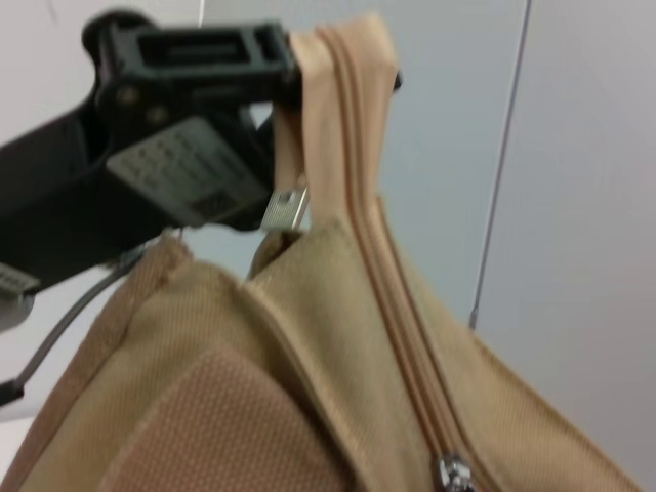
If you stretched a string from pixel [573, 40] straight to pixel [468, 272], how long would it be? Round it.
That's roughly 8in.
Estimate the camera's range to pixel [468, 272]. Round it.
21in, roughly.
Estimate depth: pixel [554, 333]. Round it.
The depth is 19in.
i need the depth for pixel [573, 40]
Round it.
About 18in from the camera.
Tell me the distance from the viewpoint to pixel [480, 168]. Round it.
The depth is 20in.
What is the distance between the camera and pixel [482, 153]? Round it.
Close to 20in.
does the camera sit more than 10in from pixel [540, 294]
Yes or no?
Yes
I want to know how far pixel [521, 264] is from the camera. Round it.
Around 19in.
